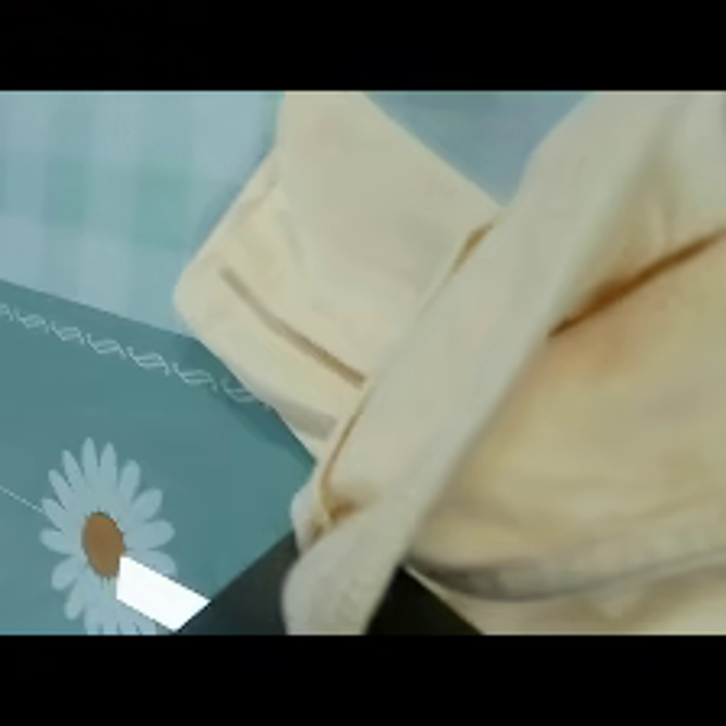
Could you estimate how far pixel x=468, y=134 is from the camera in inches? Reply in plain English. The depth is 11.7 in.
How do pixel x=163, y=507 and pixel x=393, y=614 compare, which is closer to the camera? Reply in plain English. That's pixel x=393, y=614.
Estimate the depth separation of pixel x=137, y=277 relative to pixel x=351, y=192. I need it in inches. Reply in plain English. Roughly 3.8 in.
